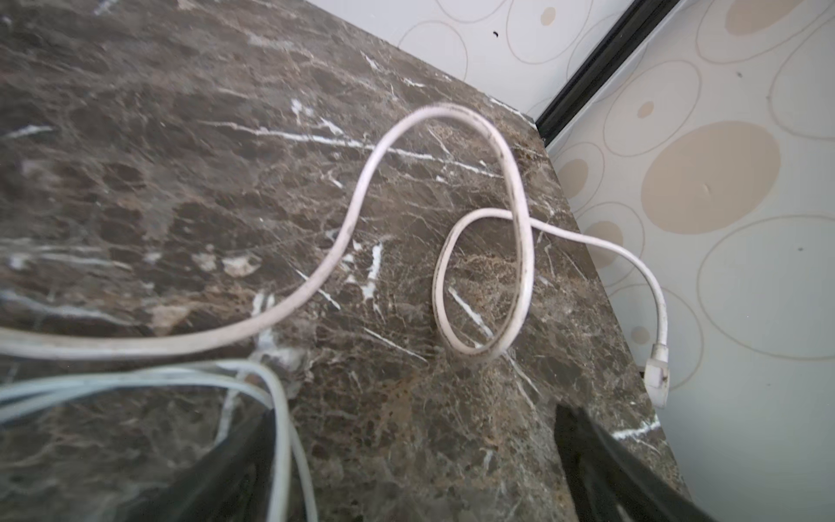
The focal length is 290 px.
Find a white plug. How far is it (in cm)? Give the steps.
Location: (656, 372)
Endpoints: (656, 343), (656, 406)
Span in pixels = 406 - 343 = 63 px
Actual span ≈ 5.1 cm
Distance from the camera = focal length · actual span / span in pixels = 290 · 5.1 / 63 = 23.5 cm
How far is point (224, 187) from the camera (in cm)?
16.5
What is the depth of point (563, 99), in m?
0.434
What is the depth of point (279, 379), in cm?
13.1
